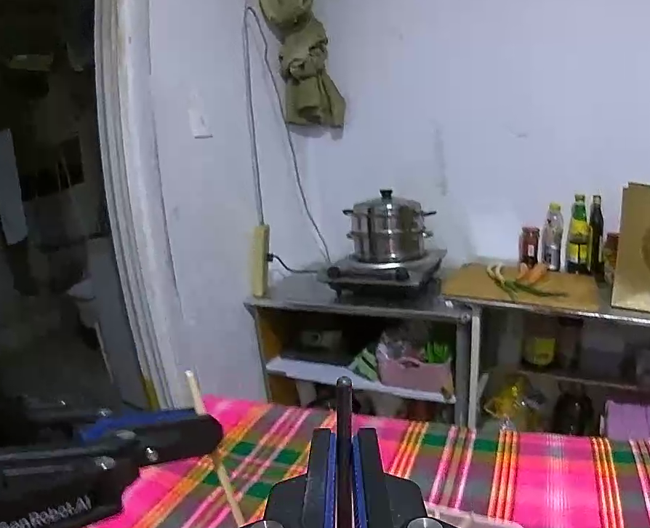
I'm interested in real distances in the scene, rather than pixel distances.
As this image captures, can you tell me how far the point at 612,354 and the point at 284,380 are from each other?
1.16 m

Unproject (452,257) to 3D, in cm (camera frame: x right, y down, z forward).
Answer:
(46.0, -3.2, 157.9)

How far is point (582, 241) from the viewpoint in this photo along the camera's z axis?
4.231 feet

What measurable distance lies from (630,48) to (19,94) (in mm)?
3092

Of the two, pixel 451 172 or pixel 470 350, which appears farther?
pixel 451 172

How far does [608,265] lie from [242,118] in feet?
4.15

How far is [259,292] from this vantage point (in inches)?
57.57

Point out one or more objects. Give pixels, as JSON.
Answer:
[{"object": "dark chopstick", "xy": [345, 411]}]

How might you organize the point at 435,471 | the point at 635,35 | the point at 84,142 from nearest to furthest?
the point at 435,471
the point at 635,35
the point at 84,142

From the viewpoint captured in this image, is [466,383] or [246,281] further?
[246,281]

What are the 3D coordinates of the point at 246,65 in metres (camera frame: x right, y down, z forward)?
(-0.264, -0.676, 1.390)

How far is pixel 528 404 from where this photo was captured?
138.8 cm

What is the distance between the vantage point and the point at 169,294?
4.034 feet

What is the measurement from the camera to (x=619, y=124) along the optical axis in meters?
1.19

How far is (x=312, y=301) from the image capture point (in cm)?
136.5

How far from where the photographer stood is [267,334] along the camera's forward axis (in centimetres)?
151.5

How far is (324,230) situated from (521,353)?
2.947 ft

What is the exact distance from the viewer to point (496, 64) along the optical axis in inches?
53.32
